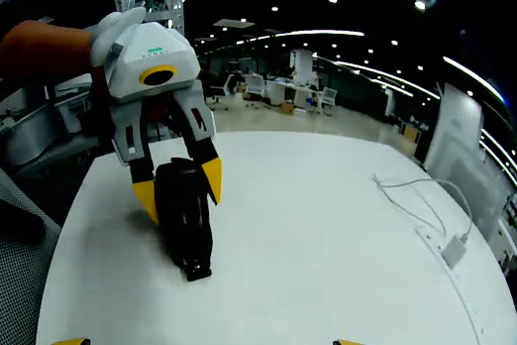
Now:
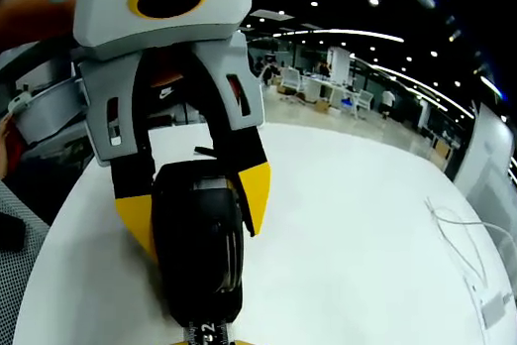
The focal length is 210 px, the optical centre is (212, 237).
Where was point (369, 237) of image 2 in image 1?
[312, 200]
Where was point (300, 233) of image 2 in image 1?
[256, 202]
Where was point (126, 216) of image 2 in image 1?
[139, 194]
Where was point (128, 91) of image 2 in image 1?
[137, 121]
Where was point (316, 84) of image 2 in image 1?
[280, 87]
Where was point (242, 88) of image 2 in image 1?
[200, 115]
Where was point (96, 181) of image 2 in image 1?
[95, 187]
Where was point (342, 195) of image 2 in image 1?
[289, 176]
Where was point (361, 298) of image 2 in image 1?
[307, 238]
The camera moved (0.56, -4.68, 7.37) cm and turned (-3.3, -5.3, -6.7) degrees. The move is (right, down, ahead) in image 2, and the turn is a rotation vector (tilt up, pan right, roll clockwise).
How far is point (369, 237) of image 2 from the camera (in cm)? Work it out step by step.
In image 1: (312, 200)
Lens distortion: too large to triangulate
Depth ≈ 17.0 cm
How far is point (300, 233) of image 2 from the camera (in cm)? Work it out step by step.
In image 1: (256, 202)
Lens distortion: too large to triangulate
Depth ≈ 17.6 cm
